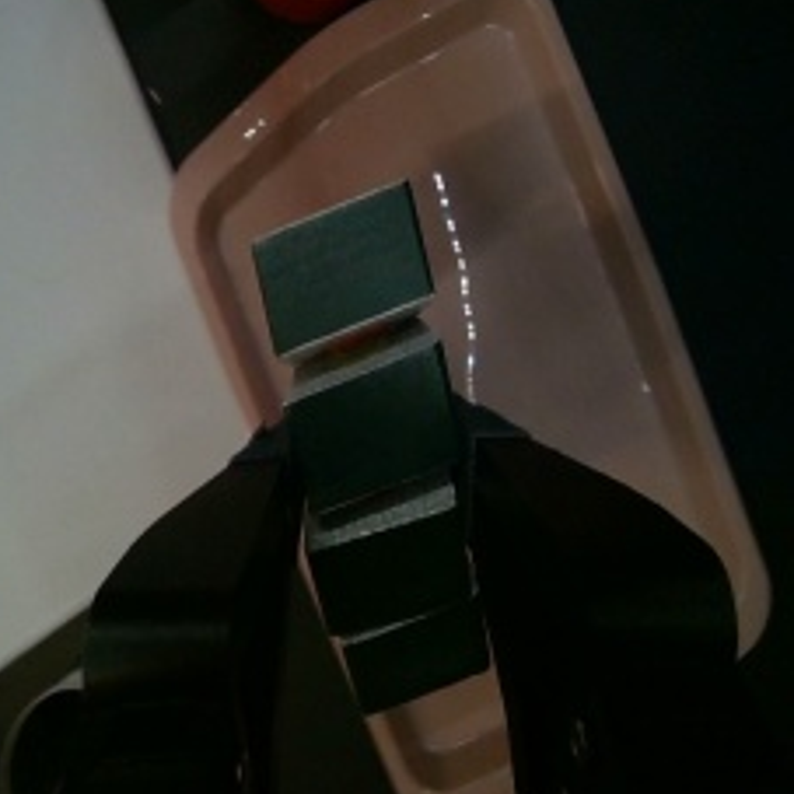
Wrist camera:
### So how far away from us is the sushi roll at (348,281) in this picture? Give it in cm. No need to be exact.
About 11 cm.

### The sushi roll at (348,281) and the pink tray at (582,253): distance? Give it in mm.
About 135 mm.

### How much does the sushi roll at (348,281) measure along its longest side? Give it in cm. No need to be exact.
About 3 cm.

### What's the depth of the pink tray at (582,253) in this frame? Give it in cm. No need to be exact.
About 21 cm.

